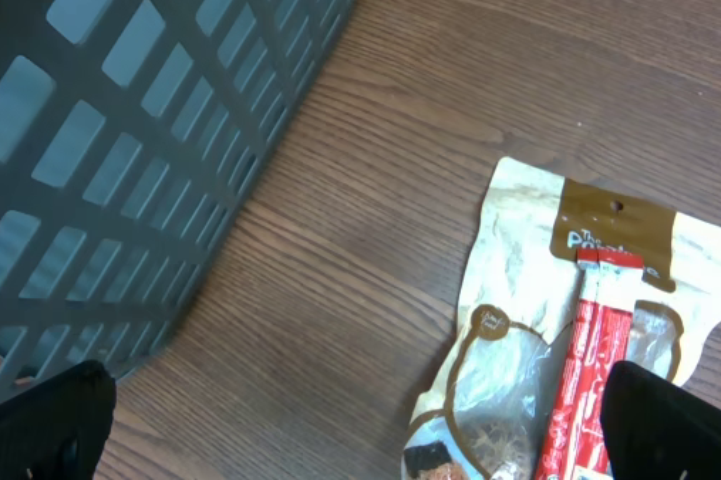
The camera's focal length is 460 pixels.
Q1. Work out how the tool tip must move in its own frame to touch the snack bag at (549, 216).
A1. Right by 0.126 meters, then down by 0.050 meters, then forward by 0.194 meters

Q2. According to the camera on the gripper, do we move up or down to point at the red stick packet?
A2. Down

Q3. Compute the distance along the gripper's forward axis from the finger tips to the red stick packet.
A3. 0.087 meters

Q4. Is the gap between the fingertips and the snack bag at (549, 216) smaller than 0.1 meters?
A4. No

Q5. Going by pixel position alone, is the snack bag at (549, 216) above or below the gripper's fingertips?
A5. Above

